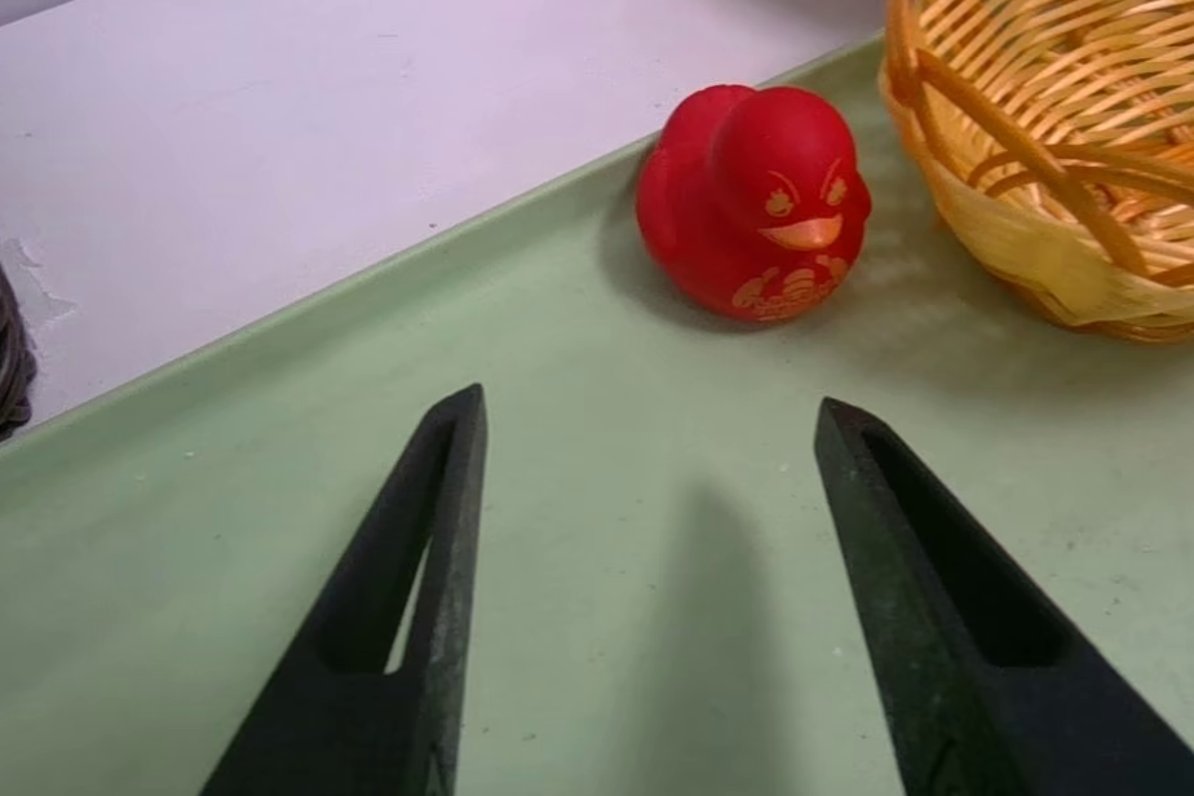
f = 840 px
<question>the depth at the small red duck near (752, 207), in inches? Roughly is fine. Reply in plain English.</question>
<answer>The camera is 6 in from the small red duck near (752, 207).</answer>
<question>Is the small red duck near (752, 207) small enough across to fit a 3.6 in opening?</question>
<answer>yep</answer>
